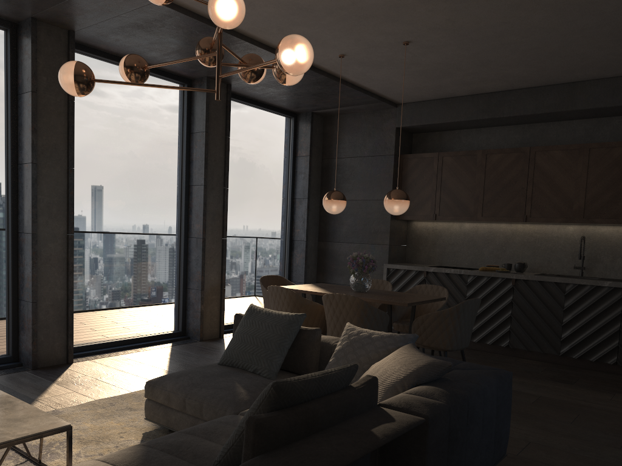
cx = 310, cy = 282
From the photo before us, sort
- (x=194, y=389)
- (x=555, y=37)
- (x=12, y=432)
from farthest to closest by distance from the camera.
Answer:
(x=555, y=37) → (x=194, y=389) → (x=12, y=432)

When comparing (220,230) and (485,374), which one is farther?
(220,230)

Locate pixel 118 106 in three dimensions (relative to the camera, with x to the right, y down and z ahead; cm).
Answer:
(-197, -180, 549)

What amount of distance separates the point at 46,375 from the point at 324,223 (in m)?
4.40

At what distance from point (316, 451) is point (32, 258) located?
383cm

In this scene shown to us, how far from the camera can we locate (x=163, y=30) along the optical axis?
4.65 metres

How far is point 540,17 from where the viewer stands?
4148 mm

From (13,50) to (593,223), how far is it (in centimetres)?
591

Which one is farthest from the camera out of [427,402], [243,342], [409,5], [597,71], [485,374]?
[597,71]

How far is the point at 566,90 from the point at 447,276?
7.95ft

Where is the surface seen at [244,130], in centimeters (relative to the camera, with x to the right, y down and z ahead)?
(-86, -196, 691)

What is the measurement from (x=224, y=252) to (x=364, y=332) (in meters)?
3.43

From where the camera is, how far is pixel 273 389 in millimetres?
1877

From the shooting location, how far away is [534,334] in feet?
19.8

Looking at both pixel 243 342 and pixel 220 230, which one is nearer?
pixel 243 342

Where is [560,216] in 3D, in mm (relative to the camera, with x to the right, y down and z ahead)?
(2804, -739, 6018)

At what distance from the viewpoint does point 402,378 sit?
2.70 meters

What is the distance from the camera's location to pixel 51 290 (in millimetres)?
4841

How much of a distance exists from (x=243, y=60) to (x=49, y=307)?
114 inches

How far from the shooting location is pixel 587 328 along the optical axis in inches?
225

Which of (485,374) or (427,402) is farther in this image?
(485,374)

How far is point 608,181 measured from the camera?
18.7 feet

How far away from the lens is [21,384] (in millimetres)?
4295
